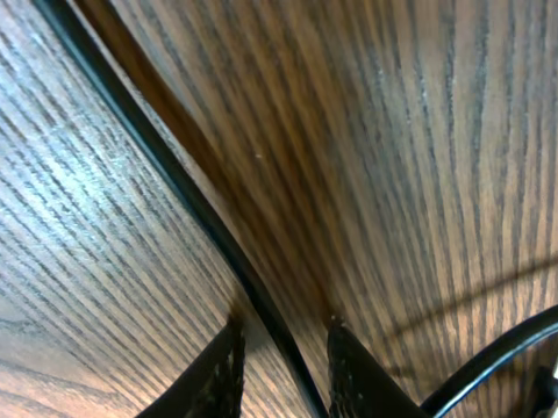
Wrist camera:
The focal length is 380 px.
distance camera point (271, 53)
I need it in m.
0.061 metres.
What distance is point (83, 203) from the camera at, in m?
0.073 metres.
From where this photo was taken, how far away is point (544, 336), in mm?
98 millimetres.
